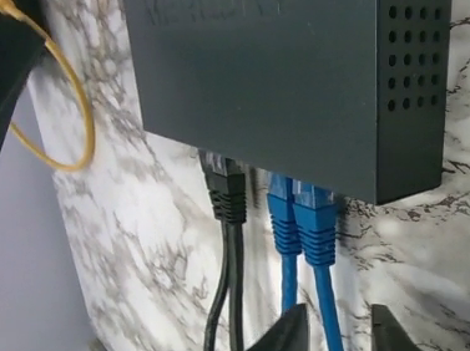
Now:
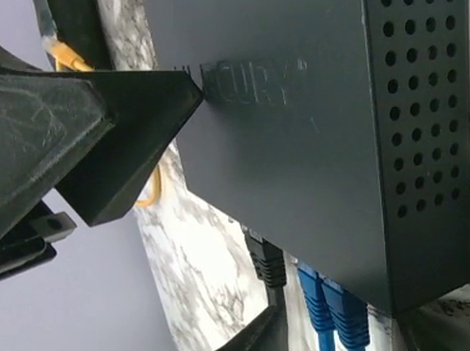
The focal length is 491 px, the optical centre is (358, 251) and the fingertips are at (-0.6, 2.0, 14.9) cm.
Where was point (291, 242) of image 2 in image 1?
[269, 154]
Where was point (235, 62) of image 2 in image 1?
out of view
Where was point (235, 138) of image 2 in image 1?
[211, 67]
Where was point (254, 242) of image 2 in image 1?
[217, 176]
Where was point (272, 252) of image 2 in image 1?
[236, 185]
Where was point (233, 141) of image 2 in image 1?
[209, 70]
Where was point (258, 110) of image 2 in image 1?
[244, 27]
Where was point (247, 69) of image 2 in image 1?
out of view
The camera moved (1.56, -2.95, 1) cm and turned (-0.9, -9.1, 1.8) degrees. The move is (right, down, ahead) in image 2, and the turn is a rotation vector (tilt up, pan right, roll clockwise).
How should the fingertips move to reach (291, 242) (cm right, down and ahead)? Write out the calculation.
Match in image 1: (269, 154)
Lens distortion: small
Corrected for the turn = (269, 154) rotated by (0.9, 9.1, -1.8) degrees = (345, 149)
Parallax in y = 149 - 242 = -93 px
Pixels from centre = 149 - 251 = -102 px
Depth = (focal length × move down - pixels from centre × move ahead) / parallax = (491 × (-2.95) - (-102) × 1) / (-93) = (-1448.45 - (-102)) / (-93) = -1346.45 / (-93) = 14.5 cm
Right of the camera = (x - centre x) × depth / focal length = (291 - 358) × 14.5 / 491 = -2.0 cm
Down from the camera = (y - centre y) × depth / focal length = (242 - 251) × 14.5 / 491 = -0.3 cm
Offset = (right, down, depth) - fingertips = (-2.0, -0.3, 14.5) - (-0.6, 2.0, 14.9) = (-1.4, -2.3, -0.4) cm
Between the fingers? maybe
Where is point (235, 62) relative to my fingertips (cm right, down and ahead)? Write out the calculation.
Match in image 1: out of view, so can't triangulate
Estimated depth ≈ 13.7 cm
Right of the camera = (x - centre x) × depth / focal length = (235 - 358) × 13.7 / 491 = -3.4 cm
Down from the camera = (y - centre y) × depth / focal length = (62 - 251) × 13.7 / 491 = -5.3 cm
Offset = (right, down, depth) - fingertips = (-3.4, -5.3, 13.7) - (-0.6, 2.0, 14.9) = (-2.8, -7.3, -1.2) cm
Between the fingers? no
